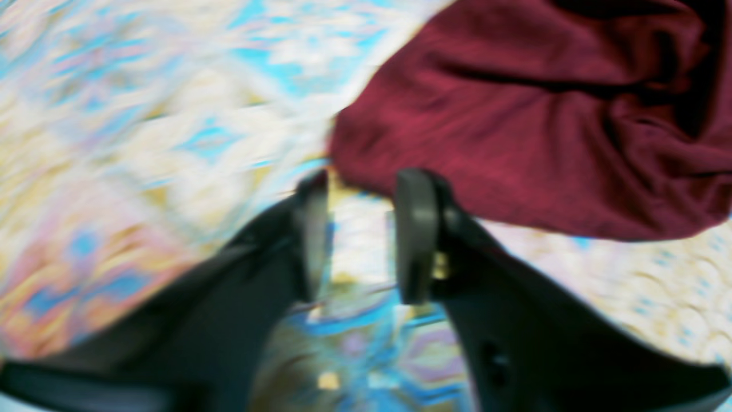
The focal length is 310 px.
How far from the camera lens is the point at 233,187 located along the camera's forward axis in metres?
0.163

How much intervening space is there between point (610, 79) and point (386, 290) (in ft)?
0.570

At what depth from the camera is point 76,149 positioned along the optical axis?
0.166 meters

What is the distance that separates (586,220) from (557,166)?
3.2 centimetres

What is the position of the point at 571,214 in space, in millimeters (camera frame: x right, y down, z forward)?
(104, 3, 161)

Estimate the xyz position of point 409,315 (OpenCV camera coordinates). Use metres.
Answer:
(0.018, 0.051, 0.150)

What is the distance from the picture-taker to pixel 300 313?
0.486 ft

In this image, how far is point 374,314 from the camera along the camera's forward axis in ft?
0.489

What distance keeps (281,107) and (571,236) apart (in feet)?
0.562

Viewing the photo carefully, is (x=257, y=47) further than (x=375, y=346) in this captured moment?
Yes

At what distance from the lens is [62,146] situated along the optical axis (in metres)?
0.166

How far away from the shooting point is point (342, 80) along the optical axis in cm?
17.9

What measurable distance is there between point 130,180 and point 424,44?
0.176m

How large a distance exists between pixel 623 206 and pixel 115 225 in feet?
0.861

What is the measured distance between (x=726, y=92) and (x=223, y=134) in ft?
0.887

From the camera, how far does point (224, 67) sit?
0.590 feet

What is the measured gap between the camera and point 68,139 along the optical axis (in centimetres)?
16.7

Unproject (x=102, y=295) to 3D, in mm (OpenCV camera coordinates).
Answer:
(-129, 41, 147)

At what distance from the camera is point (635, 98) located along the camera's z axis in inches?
7.04
